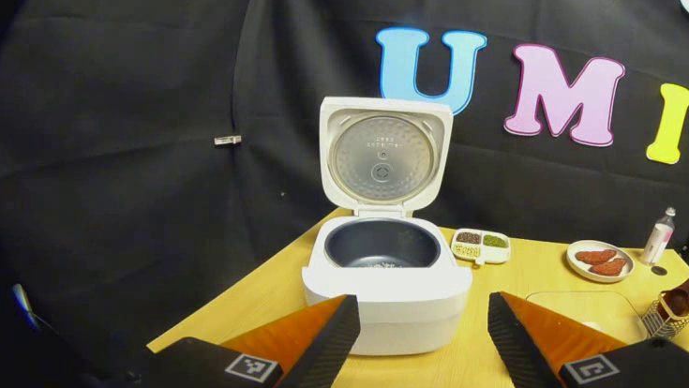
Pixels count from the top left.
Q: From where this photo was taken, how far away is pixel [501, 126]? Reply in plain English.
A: Around 73.7 centimeters.
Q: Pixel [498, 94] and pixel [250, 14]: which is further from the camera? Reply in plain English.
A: Pixel [250, 14] is farther.
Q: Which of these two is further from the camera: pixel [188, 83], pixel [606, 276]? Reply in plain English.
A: The farther one is pixel [188, 83].
